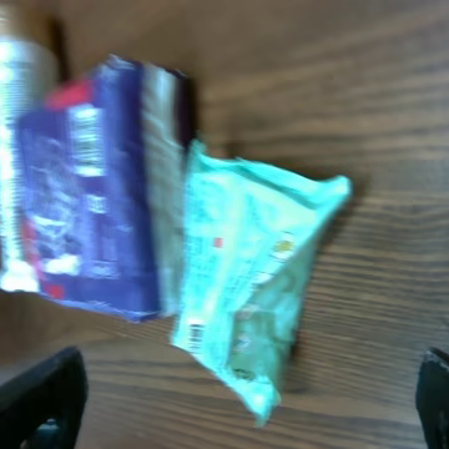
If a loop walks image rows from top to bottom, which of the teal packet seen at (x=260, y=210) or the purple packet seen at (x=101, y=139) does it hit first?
The purple packet
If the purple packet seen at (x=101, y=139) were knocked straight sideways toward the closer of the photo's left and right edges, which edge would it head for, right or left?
Left
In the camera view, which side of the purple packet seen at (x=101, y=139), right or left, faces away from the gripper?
Left
